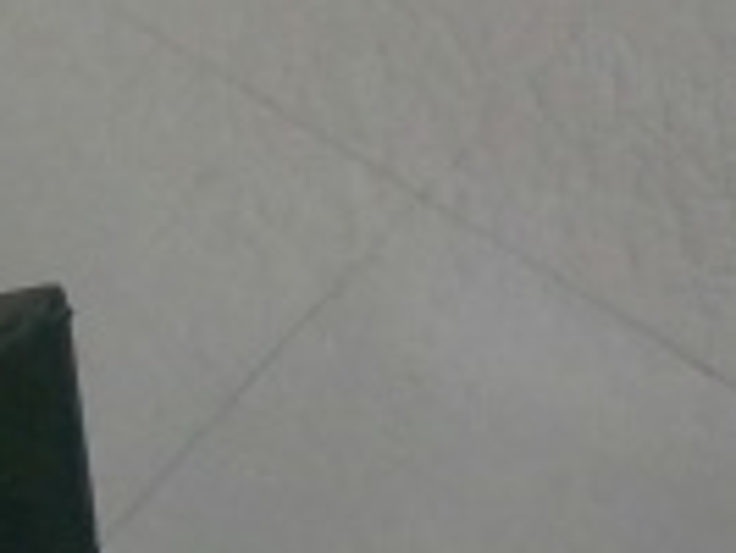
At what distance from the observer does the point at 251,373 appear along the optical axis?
0.546 feet

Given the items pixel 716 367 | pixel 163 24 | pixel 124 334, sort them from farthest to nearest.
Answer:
pixel 163 24 → pixel 124 334 → pixel 716 367

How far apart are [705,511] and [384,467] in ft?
0.133

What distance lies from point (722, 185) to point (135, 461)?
8.7cm

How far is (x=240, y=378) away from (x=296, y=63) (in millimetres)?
54

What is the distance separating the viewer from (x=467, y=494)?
0.149 m

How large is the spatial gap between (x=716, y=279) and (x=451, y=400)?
0.038m

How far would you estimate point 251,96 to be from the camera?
191 millimetres

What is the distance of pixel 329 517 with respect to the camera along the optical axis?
153mm

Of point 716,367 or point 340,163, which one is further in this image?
point 340,163

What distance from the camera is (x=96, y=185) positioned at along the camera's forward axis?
0.191m

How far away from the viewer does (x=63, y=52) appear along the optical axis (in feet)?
0.680

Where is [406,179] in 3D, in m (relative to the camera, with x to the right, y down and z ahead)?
(0.006, -0.014, 0.175)

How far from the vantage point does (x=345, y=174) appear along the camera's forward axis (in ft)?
0.586

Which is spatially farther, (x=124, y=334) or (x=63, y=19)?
(x=63, y=19)

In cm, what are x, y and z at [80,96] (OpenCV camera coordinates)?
(-4.5, -2.9, 20.1)

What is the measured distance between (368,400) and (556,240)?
33 millimetres

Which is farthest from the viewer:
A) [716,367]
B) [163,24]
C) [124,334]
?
[163,24]

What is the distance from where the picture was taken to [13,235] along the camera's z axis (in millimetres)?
190

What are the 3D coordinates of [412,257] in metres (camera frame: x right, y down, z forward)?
(0.007, -0.003, 0.168)

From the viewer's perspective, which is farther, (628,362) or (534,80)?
(534,80)

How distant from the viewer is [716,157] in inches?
6.41

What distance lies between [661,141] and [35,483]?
0.108 m
